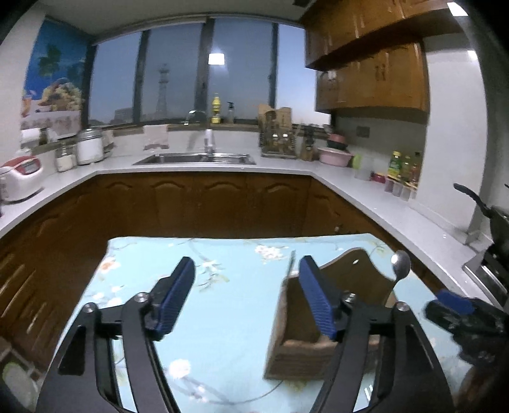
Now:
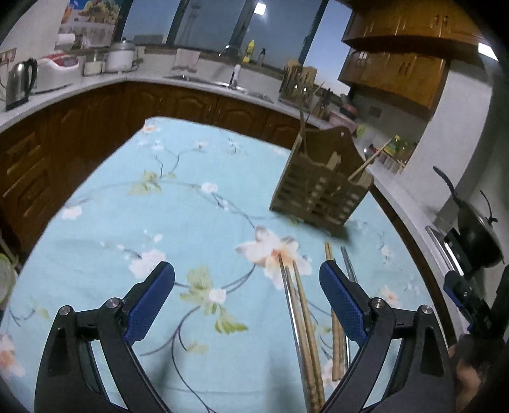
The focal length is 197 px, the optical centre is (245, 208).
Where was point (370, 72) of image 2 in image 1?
[345, 90]
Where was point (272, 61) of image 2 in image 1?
[243, 111]
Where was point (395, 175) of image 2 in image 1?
[407, 201]
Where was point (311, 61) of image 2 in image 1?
[282, 100]
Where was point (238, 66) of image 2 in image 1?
[208, 130]
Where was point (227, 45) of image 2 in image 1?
[192, 110]
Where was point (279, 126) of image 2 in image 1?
[269, 188]
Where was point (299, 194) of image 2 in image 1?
[298, 369]
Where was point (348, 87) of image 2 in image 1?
[328, 115]
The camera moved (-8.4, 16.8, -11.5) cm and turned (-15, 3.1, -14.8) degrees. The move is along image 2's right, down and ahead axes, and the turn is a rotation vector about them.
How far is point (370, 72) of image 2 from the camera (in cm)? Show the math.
Same point in image 1: (345, 90)
Lens distortion: too large to triangulate
Depth ≈ 99.6 cm
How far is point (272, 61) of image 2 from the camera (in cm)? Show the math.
Same point in image 1: (243, 111)
Lens distortion: too large to triangulate
Depth ≈ 146.7 cm
